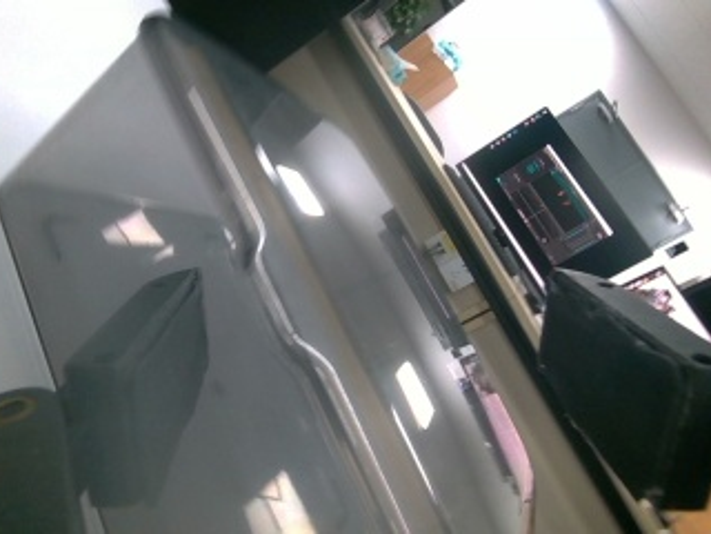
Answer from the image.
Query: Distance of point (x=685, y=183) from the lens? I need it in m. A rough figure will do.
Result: 3.50 metres.
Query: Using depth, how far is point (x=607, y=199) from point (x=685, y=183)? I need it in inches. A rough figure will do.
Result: 97 inches.
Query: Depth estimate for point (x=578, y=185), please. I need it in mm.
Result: 1625 millimetres.
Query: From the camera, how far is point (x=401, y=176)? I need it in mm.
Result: 1457 millimetres.
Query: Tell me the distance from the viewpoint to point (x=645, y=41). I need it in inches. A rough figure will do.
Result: 137 inches.
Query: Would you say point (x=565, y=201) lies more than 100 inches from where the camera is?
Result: No.
